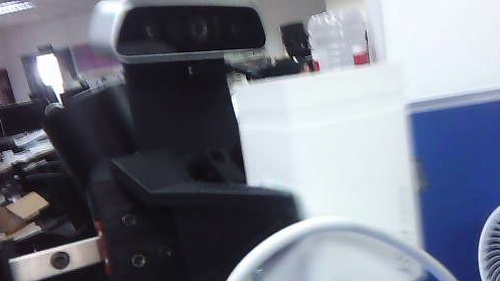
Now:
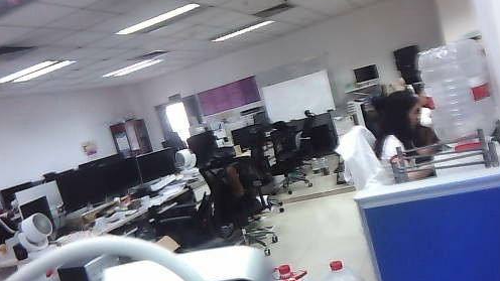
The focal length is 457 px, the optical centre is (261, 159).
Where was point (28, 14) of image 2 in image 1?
out of view
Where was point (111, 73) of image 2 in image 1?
out of view
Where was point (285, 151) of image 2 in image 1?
hidden
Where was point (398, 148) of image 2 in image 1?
hidden
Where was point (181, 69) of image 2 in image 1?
[56, 18]
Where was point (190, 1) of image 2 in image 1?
out of view
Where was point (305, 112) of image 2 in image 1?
hidden
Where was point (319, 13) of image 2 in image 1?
out of view
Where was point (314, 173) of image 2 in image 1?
hidden
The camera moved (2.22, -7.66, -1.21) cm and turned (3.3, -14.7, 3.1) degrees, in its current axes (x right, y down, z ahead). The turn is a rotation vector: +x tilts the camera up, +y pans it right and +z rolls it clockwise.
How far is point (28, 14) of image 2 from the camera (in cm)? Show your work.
In image 1: out of view, so can't triangulate
Depth by eye ≈ 350.7 cm
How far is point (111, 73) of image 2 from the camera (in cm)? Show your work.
In image 1: out of view, so can't triangulate
Depth by eye ≈ 572.1 cm
